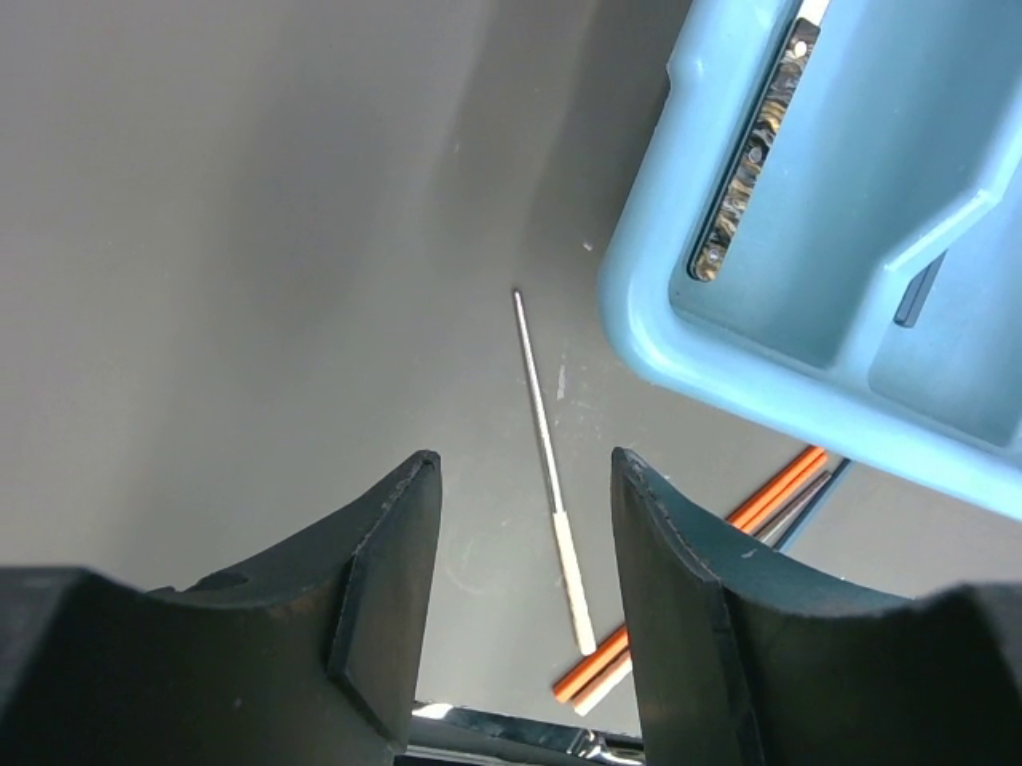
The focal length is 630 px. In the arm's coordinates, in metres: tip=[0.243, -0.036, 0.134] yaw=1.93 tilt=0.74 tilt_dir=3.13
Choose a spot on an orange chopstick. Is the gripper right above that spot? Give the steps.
Orange chopstick: pixel (751, 509)
Where the gripper would land: (437, 378)
Gap right in the picture ≈ 0.160 m
Gap up in the picture ≈ -0.079 m
Picture right, in the arm's axes = (cos(yaw), sin(yaw)) = (cos(1.93), sin(1.93)) = (-0.352, 0.936)
Picture up, in the arm's axes = (-sin(yaw), cos(yaw)) = (-0.936, -0.352)
Move = gap right * picture right + gap up * picture up = 0.160 * (-0.352, 0.936) + (-0.079) * (-0.936, -0.352) = (0.018, 0.178) m
Target = tip + move = (0.243, -0.036) + (0.018, 0.178) = (0.261, 0.142) m
Distance to move = sqrt(0.018^2 + 0.178^2) = 0.179 m
Lined up (within 0.02 m)? 0.179 >= 0.02, so no
